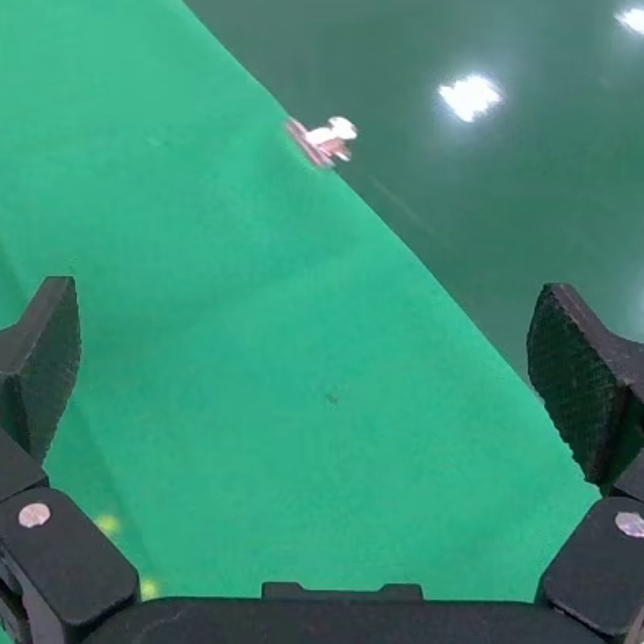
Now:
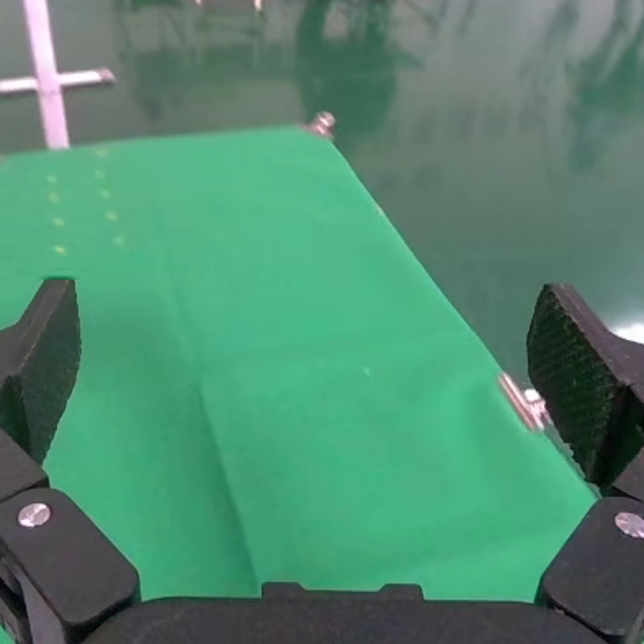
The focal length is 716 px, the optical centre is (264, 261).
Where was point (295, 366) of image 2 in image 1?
[75, 152]
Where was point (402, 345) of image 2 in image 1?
[188, 112]
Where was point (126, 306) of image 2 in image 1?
out of view
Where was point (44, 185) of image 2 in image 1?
out of view
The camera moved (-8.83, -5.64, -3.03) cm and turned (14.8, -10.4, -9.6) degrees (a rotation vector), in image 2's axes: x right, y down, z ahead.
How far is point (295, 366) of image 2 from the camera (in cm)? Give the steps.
Same point in image 1: (75, 152)
Lens distortion: small
Without the rotation = (75, 152) rotated by (-14.8, 10.4, 9.6) degrees = (215, 320)
Disparity in x = 215 - 295 = -80 px
Pixels from centre = 215 - 264 = -49 px
Depth = (focal length * move right - pixels from centre * move ahead) / disparity = (716 * (-8.83) - (-49) * (-3.03)) / (-80) = (-6322.28 - 148.47) / (-80) = -6470.75 / (-80) = 80.9 cm
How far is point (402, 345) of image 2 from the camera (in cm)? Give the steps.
Same point in image 1: (188, 112)
Lens distortion: small
Without the rotation = (188, 112) rotated by (-14.8, 10.4, 9.6) degrees = (329, 299)
Disparity in x = 329 - 402 = -73 px
Pixels from centre = 329 - 264 = 65 px
Depth = (focal length * move right - pixels from centre * move ahead) / disparity = (716 * (-8.83) - 65 * (-3.03)) / (-73) = (-6322.28 - (-196.95)) / (-73) = -6125.33 / (-73) = 83.9 cm
